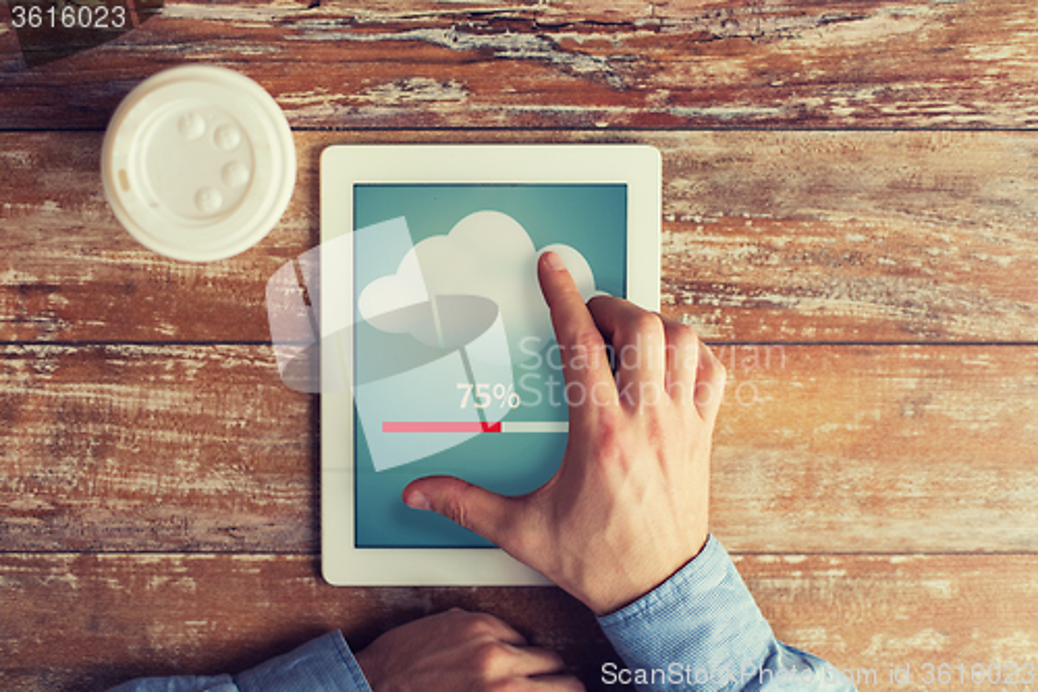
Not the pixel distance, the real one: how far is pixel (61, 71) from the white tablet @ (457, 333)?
252 millimeters
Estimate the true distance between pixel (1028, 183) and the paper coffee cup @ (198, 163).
432 millimeters
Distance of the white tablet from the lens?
384 millimeters
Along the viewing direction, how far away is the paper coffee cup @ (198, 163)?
339 millimeters
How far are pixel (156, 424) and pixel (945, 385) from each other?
429 millimeters
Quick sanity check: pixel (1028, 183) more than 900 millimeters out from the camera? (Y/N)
N
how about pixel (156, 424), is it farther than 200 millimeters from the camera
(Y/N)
Y
